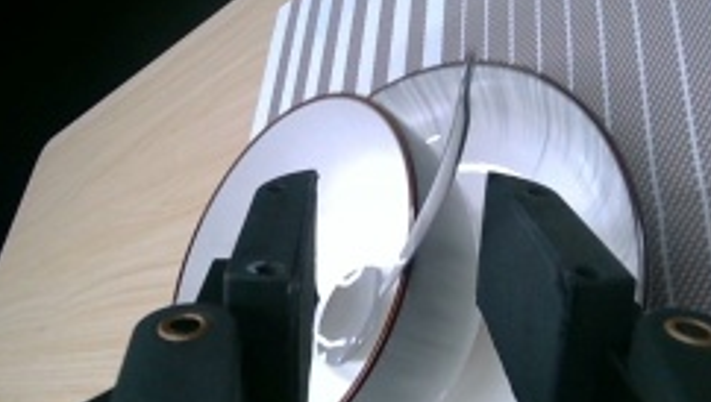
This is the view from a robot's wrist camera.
- deeper of point (309, 177) and point (368, 16): point (368, 16)
- point (362, 247)/point (612, 377) closer to camera: point (612, 377)
- closer: point (418, 312) or point (51, 45): point (418, 312)
- distance camera to point (633, 230): 0.170 m
- 3D distance between point (633, 230) and point (418, 312): 0.063 m
